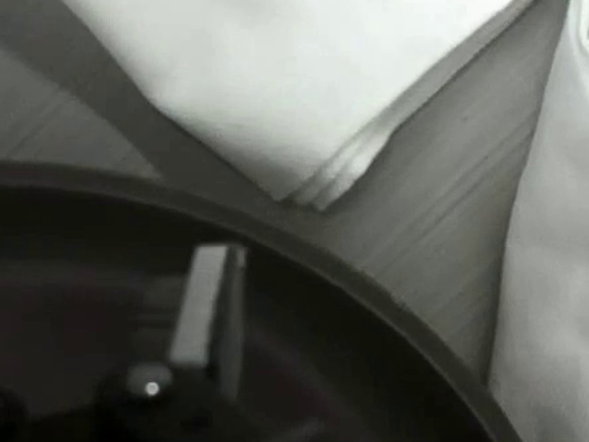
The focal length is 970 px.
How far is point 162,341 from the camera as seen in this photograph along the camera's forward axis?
0.424 ft

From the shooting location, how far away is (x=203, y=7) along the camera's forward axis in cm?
27.9

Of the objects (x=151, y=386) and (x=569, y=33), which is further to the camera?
(x=569, y=33)

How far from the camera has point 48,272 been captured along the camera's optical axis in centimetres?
30.0

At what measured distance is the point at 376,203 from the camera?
309mm

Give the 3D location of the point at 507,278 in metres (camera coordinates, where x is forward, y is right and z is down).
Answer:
(0.303, 0.067, 0.018)

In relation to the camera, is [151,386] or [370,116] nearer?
[151,386]

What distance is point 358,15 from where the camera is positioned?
0.923 feet

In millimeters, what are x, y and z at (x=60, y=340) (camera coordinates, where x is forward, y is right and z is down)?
(306, -72, 37)

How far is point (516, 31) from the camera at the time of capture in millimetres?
301

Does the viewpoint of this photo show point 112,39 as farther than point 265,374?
No

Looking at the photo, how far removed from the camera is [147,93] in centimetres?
28.6

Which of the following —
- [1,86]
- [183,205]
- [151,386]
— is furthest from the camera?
[1,86]

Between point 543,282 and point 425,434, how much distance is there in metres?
0.060

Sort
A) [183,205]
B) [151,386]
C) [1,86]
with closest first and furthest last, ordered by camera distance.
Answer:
[151,386]
[183,205]
[1,86]

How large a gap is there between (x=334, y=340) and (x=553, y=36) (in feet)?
0.383

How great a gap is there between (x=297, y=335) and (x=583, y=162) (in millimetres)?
101

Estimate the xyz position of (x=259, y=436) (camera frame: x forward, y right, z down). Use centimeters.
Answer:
(10.4, -0.4, 2.3)

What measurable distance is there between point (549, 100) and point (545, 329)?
69mm

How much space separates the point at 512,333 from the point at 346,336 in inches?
2.08

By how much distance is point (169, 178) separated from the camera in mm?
307

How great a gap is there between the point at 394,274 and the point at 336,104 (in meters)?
0.063

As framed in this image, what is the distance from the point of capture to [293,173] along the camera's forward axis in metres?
0.285
